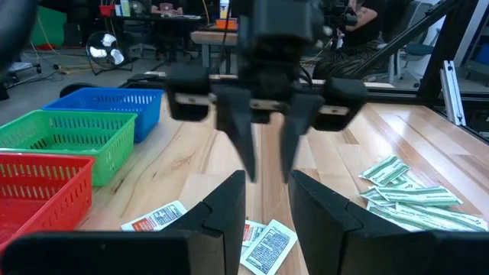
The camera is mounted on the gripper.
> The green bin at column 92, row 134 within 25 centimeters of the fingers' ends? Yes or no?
no
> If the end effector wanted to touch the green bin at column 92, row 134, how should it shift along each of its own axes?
left 24.1 centimeters; down 6.3 centimeters; forward 25.2 centimeters
